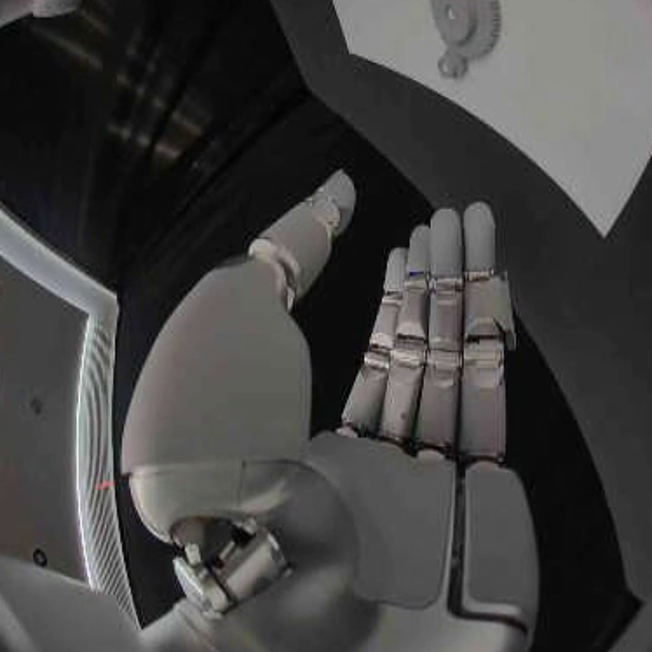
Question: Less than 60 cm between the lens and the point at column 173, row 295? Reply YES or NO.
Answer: NO

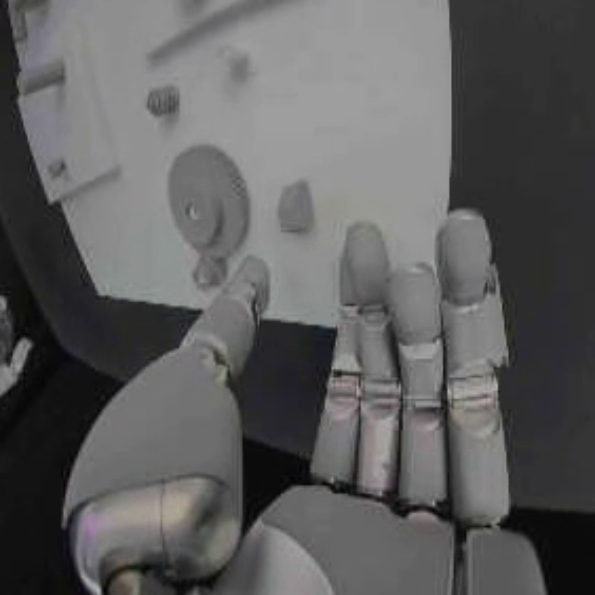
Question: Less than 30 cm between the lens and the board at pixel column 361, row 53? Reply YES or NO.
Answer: YES

